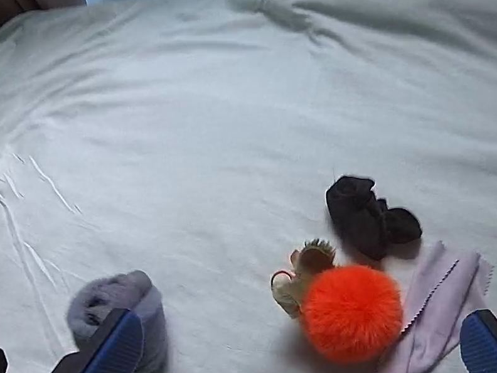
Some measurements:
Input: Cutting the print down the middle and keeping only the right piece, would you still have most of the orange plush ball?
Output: Yes.
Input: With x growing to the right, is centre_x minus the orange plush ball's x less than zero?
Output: Yes.
